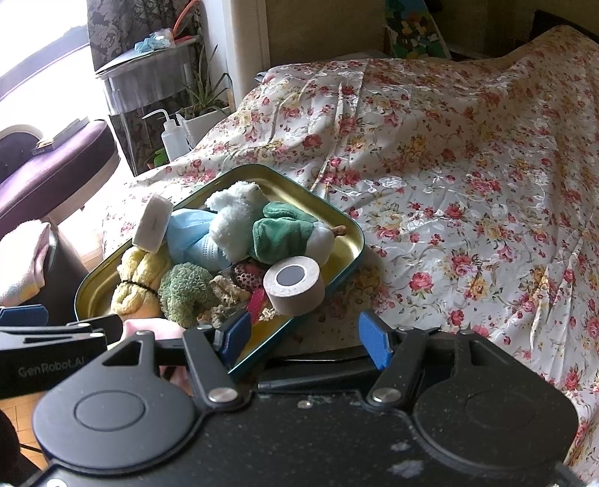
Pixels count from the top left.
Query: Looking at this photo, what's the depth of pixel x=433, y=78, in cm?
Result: 43.7 centimetres
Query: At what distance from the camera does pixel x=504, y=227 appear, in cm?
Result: 28.6 centimetres
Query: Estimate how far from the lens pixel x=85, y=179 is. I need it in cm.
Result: 62.8 centimetres
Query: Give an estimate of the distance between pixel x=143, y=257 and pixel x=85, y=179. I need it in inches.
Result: 25.8 inches
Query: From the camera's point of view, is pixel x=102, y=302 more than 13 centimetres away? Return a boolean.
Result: true
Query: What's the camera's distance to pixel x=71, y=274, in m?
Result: 0.481 metres
